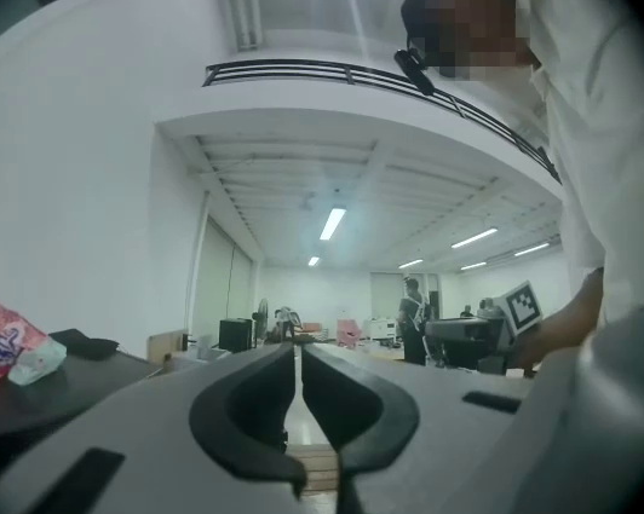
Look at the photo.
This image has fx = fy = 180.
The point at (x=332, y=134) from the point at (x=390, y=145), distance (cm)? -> approximately 57.0 centimetres
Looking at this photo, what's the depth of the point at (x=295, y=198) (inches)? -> approximately 108.0 inches
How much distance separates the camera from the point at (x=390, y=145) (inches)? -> approximately 59.3 inches
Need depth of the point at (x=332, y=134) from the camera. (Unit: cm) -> approximately 134.7 centimetres
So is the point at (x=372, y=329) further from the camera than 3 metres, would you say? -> yes
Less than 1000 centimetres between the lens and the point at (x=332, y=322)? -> yes
